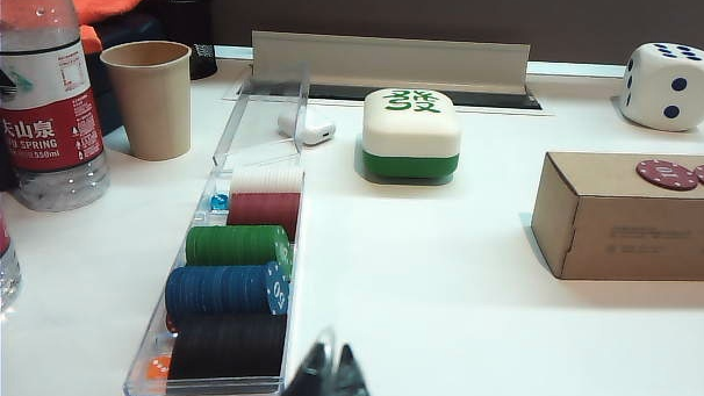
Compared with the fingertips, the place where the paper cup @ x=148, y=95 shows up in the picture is higher.
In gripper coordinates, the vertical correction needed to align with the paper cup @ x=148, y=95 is 3.8in down.
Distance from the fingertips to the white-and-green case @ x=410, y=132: 14.2in.
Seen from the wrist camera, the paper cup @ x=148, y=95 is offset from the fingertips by 7.7in to the left.
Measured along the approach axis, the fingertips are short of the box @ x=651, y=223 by 8.7in.
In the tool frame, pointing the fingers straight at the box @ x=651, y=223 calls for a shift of 7.3in to the right and 5.1in down.
